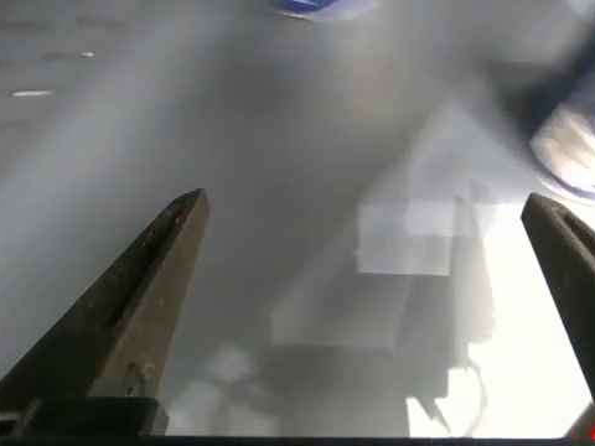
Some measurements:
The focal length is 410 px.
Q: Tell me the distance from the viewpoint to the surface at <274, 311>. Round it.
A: about 0.17 meters
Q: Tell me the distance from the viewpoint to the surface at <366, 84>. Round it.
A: about 0.19 meters
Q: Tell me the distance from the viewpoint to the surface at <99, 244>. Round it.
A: about 0.20 meters
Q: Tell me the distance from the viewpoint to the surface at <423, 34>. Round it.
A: about 0.19 meters
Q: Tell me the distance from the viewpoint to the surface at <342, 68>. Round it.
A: about 0.19 meters
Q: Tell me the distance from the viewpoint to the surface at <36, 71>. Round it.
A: about 0.20 meters
